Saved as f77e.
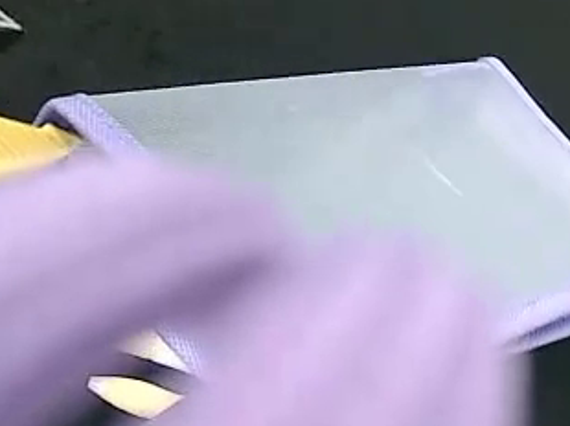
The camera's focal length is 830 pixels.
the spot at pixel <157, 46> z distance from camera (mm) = 329
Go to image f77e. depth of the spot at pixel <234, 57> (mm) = 338
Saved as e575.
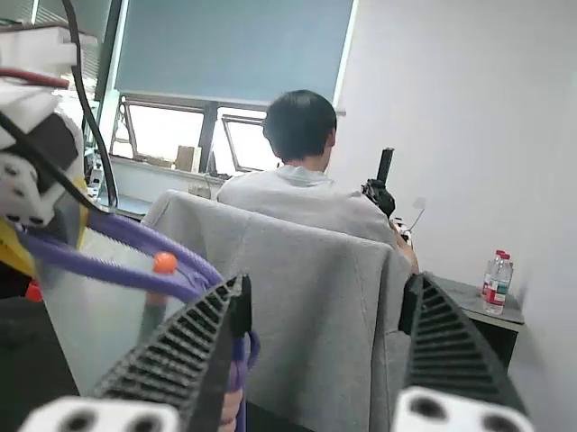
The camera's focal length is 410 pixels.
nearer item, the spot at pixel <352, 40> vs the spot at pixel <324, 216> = spot at pixel <324, 216>
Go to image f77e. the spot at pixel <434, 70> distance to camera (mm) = 357
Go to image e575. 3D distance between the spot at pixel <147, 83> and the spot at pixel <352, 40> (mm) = 1336
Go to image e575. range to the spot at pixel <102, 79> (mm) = 2719
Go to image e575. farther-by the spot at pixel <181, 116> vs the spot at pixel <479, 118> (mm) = 777
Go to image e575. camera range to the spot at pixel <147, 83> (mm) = 2594
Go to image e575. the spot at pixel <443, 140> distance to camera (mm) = 1774
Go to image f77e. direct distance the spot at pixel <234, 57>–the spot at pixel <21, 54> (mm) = 79
